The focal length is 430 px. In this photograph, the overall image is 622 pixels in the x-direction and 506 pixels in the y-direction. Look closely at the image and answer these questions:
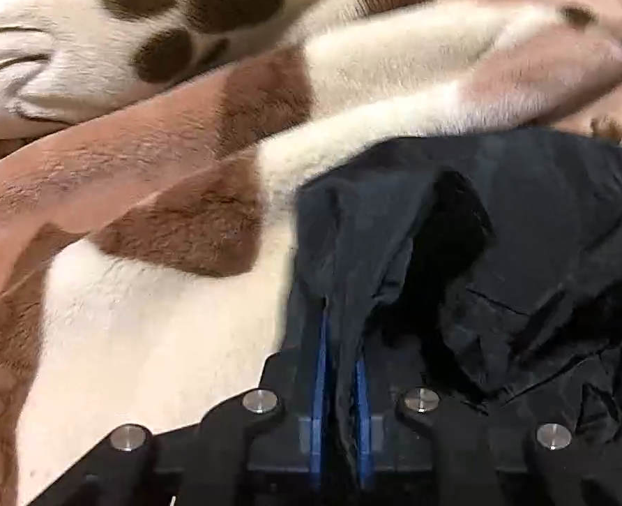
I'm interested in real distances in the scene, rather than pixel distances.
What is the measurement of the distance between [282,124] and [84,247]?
14.3 cm

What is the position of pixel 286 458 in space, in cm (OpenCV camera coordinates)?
(-0.5, 3.6, 6.9)

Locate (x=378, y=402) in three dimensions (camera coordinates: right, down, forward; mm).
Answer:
(13, 30, 80)

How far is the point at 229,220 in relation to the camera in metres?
0.23

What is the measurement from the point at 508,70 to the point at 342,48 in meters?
0.12

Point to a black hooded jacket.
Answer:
(586, 283)

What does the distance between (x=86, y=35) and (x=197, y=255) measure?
0.18 metres

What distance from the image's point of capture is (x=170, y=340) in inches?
8.25

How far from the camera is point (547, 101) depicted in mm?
251

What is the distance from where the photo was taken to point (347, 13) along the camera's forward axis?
278mm

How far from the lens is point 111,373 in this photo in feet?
0.65

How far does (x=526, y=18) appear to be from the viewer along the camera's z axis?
24.5 cm

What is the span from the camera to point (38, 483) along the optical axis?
167 millimetres

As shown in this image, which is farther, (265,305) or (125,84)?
(125,84)

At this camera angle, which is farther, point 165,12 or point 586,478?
point 165,12

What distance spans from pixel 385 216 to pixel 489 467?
0.226 ft

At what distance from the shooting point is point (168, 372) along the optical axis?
7.89 inches

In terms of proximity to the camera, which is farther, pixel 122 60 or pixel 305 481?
pixel 122 60
